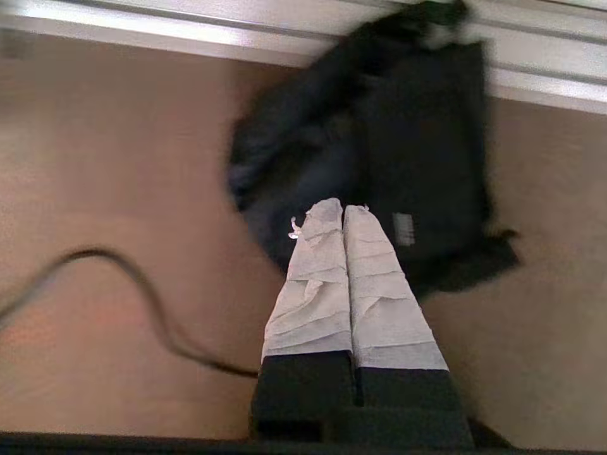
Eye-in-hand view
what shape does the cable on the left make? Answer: a curved arch
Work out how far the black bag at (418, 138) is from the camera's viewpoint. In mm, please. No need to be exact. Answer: About 444 millimetres.
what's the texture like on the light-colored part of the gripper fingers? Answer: wrinkled, overlapping wraps
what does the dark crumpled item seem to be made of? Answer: it looks like it's made of soft fabric.
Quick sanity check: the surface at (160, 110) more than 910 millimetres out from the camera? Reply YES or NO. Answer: NO
